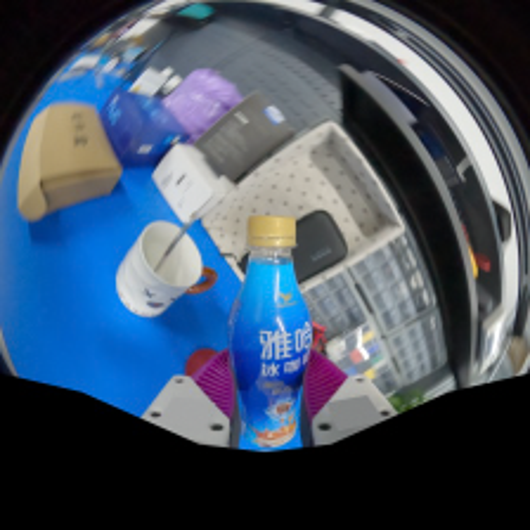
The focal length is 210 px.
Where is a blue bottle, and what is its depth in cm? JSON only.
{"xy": [270, 332], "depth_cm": 9.8}
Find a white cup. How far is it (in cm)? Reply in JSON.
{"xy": [145, 292], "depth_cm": 18.6}
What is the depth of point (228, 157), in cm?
41.7
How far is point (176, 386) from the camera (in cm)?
8.0
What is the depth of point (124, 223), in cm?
26.3
